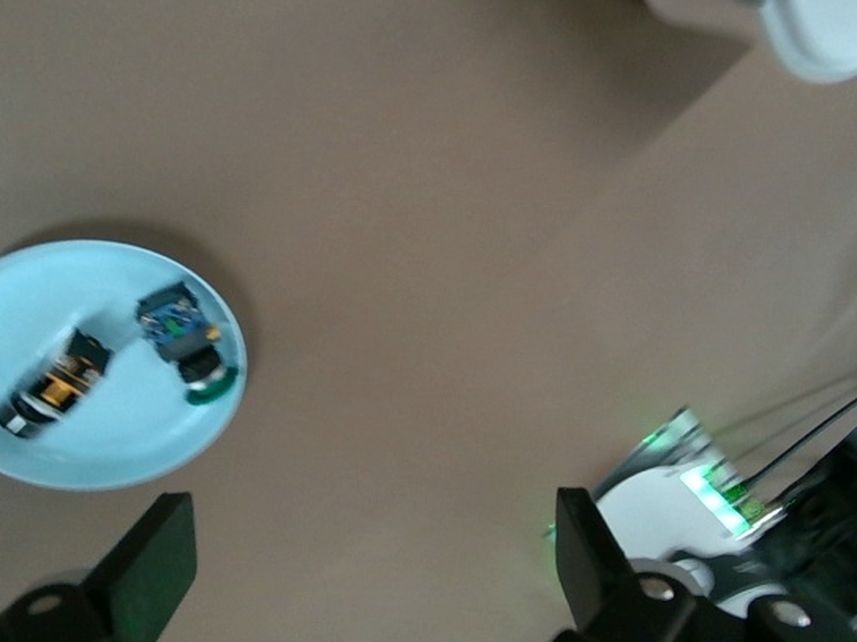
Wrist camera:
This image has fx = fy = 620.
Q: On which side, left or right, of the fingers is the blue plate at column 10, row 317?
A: left
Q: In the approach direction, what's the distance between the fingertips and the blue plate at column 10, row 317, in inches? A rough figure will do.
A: about 9 in
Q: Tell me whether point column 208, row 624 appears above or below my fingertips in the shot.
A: below
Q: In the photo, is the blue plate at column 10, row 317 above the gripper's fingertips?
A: yes
